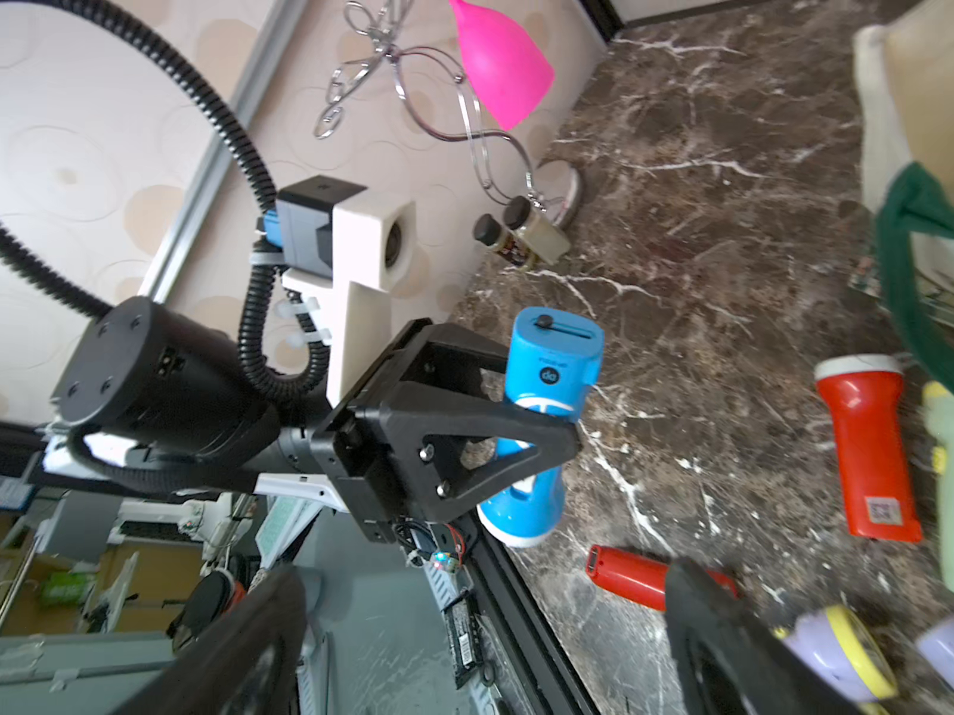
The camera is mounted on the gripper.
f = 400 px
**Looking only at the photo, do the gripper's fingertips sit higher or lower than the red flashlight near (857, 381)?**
lower

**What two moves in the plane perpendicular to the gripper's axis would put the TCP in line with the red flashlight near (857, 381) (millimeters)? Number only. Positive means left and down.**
(-265, 55)

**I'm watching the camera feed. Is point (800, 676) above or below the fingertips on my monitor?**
below

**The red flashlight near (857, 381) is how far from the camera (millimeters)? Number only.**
286

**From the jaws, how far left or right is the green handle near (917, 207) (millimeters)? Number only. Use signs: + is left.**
-162

